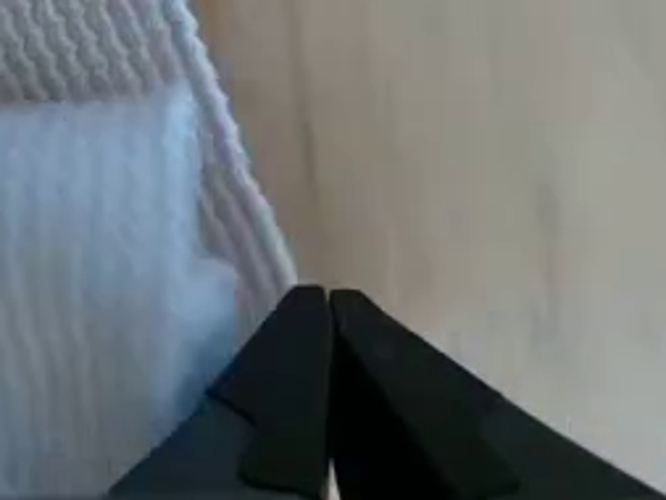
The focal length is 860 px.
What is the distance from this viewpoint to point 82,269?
0.10 meters

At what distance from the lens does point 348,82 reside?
0.11m

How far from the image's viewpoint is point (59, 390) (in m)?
0.10

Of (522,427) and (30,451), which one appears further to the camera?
(30,451)

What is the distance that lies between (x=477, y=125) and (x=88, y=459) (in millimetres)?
64

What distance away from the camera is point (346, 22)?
107 millimetres

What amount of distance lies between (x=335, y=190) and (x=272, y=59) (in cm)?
1.9

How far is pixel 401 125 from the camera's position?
11.1cm

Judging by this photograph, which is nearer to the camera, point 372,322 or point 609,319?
point 372,322

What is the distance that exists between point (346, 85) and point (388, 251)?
0.02 meters

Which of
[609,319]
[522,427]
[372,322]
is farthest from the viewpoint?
[609,319]

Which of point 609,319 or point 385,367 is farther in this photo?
point 609,319

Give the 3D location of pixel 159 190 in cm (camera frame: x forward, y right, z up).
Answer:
(9.9, -2.1, 0.7)

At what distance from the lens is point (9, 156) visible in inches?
3.84

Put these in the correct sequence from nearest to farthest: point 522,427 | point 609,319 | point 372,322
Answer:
1. point 522,427
2. point 372,322
3. point 609,319

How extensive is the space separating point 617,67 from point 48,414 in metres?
0.08

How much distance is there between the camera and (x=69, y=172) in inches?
3.83

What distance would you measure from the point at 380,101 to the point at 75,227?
42mm

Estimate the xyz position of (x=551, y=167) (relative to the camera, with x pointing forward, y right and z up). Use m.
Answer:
(0.111, 0.027, 0.011)

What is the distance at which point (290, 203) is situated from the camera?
11.6 cm

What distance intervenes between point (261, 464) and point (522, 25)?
67mm

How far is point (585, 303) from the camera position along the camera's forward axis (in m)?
0.12

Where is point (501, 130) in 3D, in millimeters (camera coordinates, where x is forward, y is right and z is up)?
(110, 21, 15)
